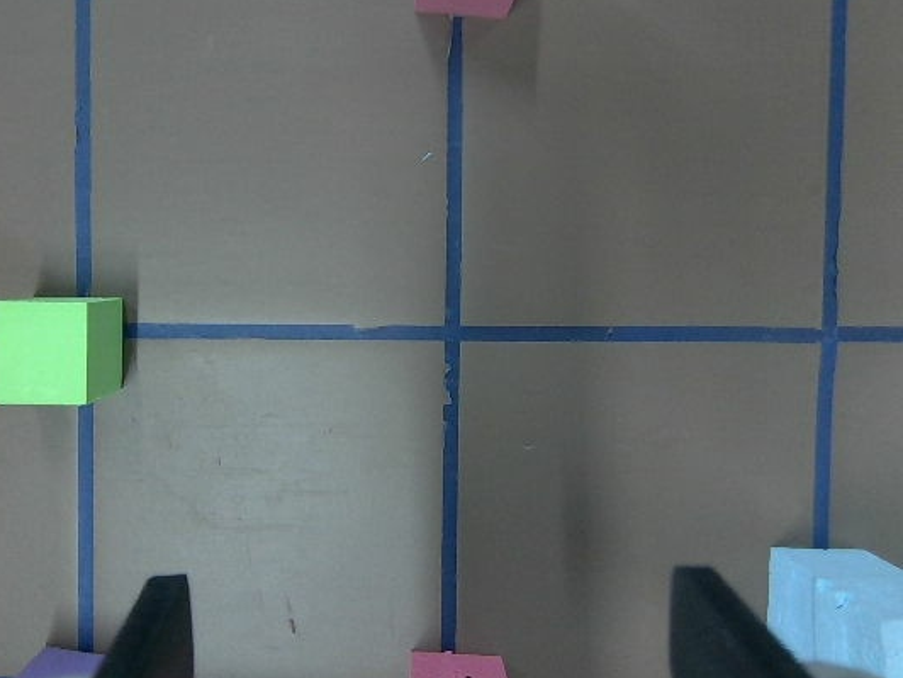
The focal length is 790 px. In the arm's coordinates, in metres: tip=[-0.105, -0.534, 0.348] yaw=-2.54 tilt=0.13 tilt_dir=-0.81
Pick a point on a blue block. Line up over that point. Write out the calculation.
Blue block: at (842, 617)
Where the gripper would land: (400, 400)
Offset right in the image ≈ 0.244 m
Offset up in the image ≈ -0.120 m
Image right, in the arm's axes = (cos(yaw), sin(yaw)) = (cos(-2.54), sin(-2.54)) = (-0.824, -0.566)
Image up, in the arm's axes = (-sin(yaw), cos(yaw)) = (0.566, -0.824)
Move = offset right × image right + offset up × image up = 0.244 × (-0.824, -0.566) + (-0.120) × (0.566, -0.824) = (-0.269, -0.039) m
Target = tip + move = (-0.105, -0.534) + (-0.269, -0.039) = (-0.374, -0.573) m
Distance to move = √((-0.269)² + (-0.039)²) = 0.272 m
Lined up to begin with (within 0.02 m)? 0.272 ≥ 0.02, so no
